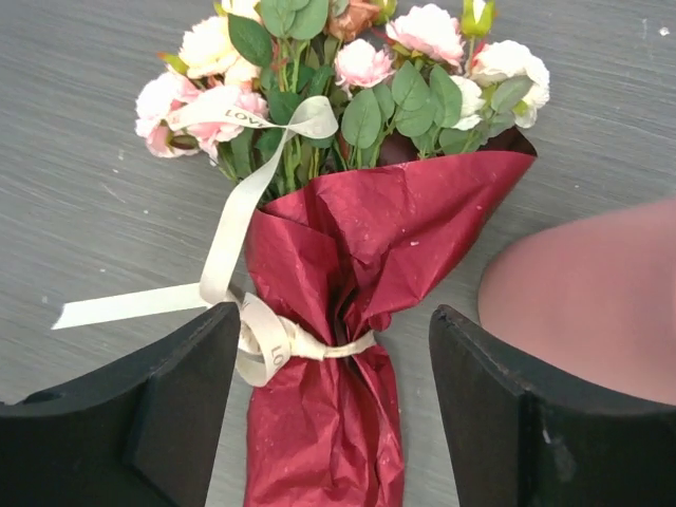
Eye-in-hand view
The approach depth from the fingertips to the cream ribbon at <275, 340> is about 9.7 centimeters.
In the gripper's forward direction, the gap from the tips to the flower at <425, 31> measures 30.6 centimeters.
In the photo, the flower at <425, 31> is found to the right of the gripper.
